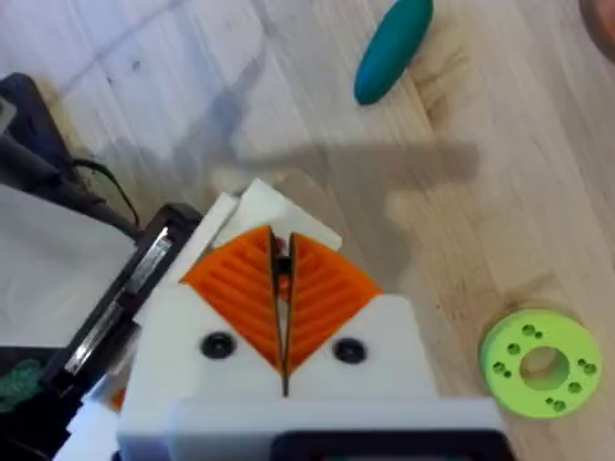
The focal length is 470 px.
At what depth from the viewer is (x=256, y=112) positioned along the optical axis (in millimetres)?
381

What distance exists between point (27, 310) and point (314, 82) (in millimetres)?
280

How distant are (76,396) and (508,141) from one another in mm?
348

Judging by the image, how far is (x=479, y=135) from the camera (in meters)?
0.380

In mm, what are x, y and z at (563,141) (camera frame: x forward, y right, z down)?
(380, 199, -70)

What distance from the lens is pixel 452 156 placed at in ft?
1.256

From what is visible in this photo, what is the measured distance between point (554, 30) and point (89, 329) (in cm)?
38.4

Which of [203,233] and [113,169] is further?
[113,169]

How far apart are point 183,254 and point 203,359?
0.087 metres

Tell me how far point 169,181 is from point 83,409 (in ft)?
0.694

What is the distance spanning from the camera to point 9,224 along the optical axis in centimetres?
15.0

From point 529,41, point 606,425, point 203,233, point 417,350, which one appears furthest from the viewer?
point 606,425

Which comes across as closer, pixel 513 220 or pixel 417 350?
pixel 417 350

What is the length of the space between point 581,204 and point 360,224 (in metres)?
0.173

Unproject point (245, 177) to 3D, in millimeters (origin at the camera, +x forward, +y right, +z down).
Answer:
(388, -52, -45)

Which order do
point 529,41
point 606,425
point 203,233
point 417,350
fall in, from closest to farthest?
point 417,350
point 203,233
point 529,41
point 606,425

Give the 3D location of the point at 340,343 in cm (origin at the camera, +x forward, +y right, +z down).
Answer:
(13.5, 0.9, 3.2)

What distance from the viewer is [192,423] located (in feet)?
0.328

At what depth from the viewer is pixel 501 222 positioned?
15.32 inches

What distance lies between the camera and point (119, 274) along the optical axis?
195mm

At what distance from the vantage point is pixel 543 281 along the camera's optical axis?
39.5 cm

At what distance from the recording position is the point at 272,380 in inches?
4.72
